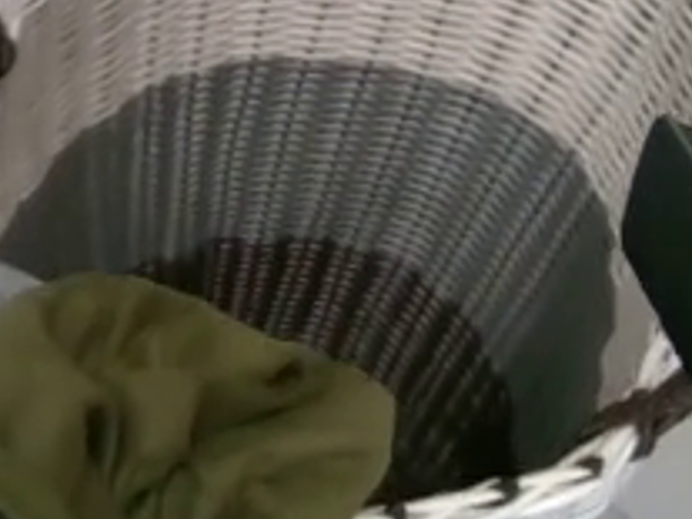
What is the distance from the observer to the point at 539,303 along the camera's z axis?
0.716 meters

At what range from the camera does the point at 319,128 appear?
0.722 metres

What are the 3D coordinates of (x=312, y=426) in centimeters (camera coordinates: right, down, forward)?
(-1.1, 4.7, 31.7)

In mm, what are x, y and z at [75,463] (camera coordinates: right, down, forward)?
(-64, 48, 253)

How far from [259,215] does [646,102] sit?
0.268 meters

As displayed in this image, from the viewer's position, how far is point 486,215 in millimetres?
752

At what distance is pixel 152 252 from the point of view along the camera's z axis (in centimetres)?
74.1

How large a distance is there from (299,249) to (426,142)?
0.124 metres

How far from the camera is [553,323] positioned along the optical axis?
688 mm

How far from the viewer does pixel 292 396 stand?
0.327m

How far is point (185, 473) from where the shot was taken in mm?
288

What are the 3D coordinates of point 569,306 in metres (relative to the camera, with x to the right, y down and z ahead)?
(0.127, 0.026, 0.670)

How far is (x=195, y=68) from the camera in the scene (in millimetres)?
652

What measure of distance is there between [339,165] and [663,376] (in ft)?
1.275

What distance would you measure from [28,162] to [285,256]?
0.290 meters

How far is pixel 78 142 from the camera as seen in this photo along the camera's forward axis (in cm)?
58.6
